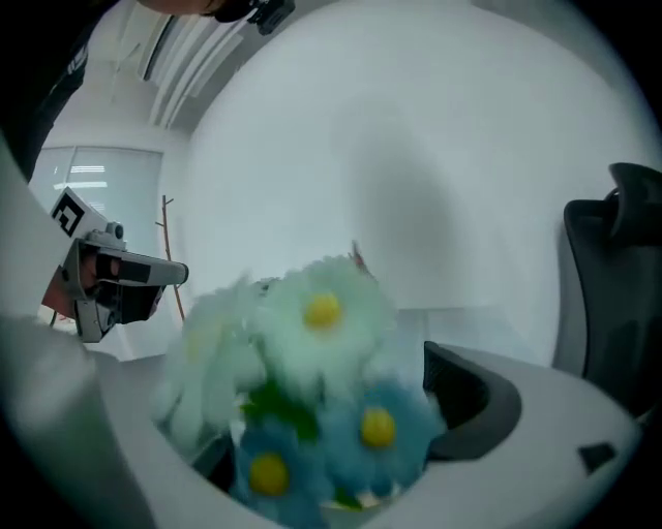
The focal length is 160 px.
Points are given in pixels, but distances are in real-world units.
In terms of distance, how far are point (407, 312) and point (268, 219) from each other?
0.557m

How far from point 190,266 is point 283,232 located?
3.987 feet

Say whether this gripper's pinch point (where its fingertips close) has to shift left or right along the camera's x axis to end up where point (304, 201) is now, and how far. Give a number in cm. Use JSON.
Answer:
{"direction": "left", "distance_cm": 8.1}

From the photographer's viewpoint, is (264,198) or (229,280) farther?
(229,280)

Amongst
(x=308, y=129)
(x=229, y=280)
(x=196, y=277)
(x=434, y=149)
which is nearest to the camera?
(x=434, y=149)

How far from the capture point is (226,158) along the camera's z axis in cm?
68.4

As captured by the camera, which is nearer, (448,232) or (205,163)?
(448,232)

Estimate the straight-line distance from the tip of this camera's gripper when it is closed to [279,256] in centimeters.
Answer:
49.0

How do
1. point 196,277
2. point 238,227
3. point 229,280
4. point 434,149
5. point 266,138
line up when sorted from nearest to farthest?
point 434,149 < point 266,138 < point 238,227 < point 229,280 < point 196,277

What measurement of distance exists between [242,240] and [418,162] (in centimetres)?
72.2

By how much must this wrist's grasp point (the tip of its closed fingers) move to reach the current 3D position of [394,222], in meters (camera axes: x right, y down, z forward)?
(0.158, -0.154, 0.250)

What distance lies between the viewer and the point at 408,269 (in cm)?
35.4

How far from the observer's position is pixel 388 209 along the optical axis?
0.359m

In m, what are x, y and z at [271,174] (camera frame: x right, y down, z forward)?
(-0.232, -0.346, 0.529)

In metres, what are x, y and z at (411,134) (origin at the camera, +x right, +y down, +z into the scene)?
(0.197, -0.324, 0.299)

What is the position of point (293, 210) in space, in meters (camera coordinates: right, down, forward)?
(-0.130, -0.181, 0.499)

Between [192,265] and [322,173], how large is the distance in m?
1.342

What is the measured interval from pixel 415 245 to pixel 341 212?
21.1 cm

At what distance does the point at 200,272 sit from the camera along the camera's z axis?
98.6cm

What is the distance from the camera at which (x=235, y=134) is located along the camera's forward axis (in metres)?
0.631

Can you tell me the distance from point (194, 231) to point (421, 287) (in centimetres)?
145.7

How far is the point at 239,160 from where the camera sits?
24.53 inches

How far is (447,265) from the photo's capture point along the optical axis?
0.308 m

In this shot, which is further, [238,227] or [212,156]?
[212,156]

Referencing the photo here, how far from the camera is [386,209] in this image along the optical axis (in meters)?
0.361

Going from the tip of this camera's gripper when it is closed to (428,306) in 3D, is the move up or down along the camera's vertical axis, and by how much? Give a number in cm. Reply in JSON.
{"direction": "down", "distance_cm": 5.0}

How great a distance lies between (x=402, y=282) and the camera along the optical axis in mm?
363
